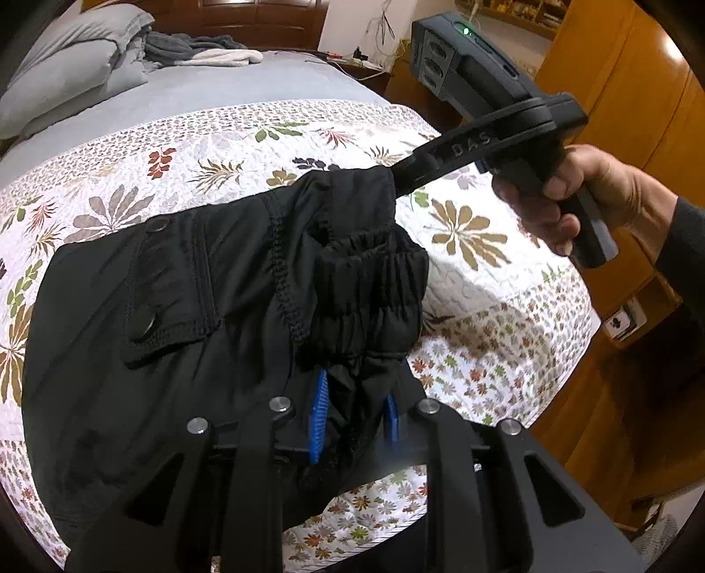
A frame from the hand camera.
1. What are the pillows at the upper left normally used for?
They are normally used to support the head while a person rests or sleeps.
2. Work out how far the spot at pixel (466, 284) is from the camera's viewpoint. I need it in cm.
31 cm
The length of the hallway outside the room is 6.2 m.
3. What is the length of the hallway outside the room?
The hallway outside the room is 6.2 m long.
4. If I'm looking through this camera, how far away is the spot at pixel (566, 326)? I need it in cm.
33 cm
5. Would you say the quilt at (476, 247) lies more than 20 cm from where the camera is?
Yes
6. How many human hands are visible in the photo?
One hand.
7. how far away is the spot at pixel (562, 216) from the camera in this shot
I need it in cm.
15 cm
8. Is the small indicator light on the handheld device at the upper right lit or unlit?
The small indicator light is lit.
